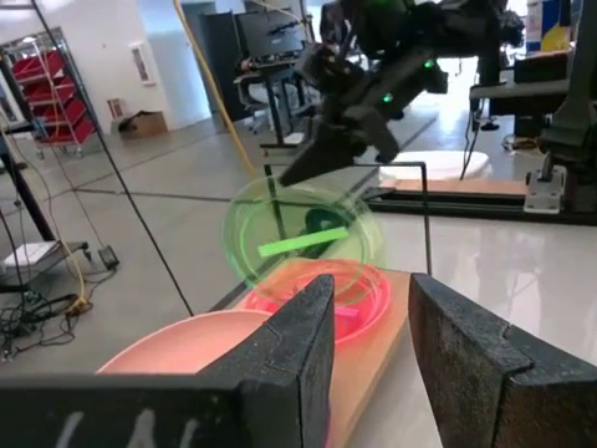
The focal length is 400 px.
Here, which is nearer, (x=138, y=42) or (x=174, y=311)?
(x=174, y=311)

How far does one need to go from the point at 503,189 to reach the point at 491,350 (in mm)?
729

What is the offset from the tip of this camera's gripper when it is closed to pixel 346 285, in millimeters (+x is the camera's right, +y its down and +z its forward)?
(34, 49, 344)

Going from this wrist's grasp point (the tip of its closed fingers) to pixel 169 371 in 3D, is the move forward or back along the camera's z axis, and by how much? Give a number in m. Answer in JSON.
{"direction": "forward", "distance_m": 0.244}

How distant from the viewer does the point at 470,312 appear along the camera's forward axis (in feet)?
0.251

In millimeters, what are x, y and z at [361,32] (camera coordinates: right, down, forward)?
(62, -186, 389)

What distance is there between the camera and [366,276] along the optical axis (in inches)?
17.62

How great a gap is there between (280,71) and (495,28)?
13.274 feet

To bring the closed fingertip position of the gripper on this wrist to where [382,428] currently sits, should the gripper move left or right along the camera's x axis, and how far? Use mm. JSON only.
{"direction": "right", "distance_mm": 53}

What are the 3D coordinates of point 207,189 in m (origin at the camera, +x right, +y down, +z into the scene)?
(-0.851, -0.322, 3.908)

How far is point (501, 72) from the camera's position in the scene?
0.939 meters

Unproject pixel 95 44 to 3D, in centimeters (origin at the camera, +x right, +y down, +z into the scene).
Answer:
(-281.5, -250.6, 589.2)

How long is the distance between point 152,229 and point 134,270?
63.3 centimetres

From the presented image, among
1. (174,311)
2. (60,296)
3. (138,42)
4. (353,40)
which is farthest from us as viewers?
(138,42)

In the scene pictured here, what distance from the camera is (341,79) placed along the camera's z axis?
39.3 centimetres

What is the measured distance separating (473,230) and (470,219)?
38 mm

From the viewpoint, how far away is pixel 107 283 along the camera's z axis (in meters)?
2.591

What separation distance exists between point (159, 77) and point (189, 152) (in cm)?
142.3

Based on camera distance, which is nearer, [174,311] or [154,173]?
[174,311]

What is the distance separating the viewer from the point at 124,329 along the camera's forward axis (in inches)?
82.60

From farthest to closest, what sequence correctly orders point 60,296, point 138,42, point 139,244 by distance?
1. point 138,42
2. point 139,244
3. point 60,296

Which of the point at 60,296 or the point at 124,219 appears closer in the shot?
the point at 60,296

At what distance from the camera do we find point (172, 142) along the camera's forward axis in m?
5.849

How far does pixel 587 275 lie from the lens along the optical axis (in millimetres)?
458

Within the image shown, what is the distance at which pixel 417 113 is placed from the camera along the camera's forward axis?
472.0cm

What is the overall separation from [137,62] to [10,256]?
418.4cm

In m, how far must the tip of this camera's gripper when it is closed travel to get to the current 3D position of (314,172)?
0.321
